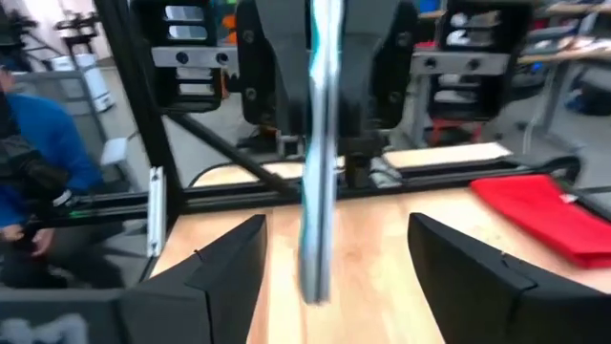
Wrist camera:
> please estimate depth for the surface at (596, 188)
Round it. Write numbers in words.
one hundred ninety-three centimetres
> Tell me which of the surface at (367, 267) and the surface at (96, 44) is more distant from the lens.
the surface at (96, 44)
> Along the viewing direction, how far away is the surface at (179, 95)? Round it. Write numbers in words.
sixteen centimetres
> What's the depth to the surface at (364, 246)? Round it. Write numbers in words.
forty-eight centimetres
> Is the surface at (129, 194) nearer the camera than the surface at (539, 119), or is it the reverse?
the surface at (129, 194)
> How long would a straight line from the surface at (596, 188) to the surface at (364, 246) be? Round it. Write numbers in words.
two hundred twenty-six centimetres
